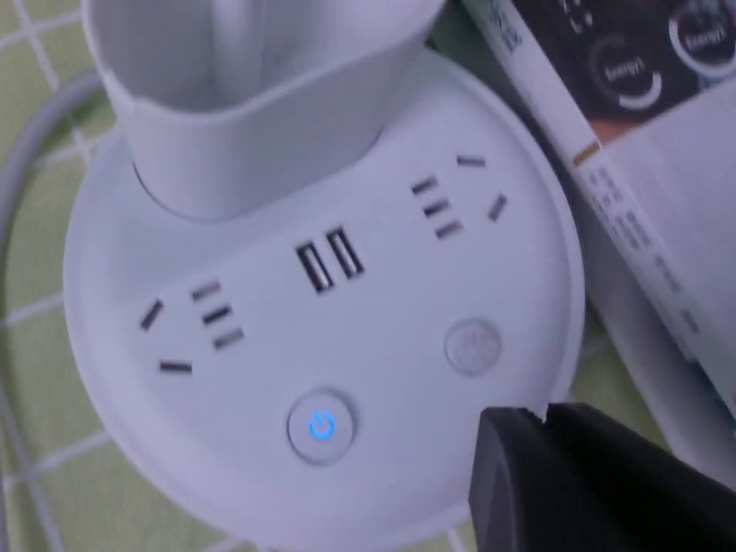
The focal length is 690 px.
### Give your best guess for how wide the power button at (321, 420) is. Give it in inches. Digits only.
0.6

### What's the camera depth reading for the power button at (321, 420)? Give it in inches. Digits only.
6.3

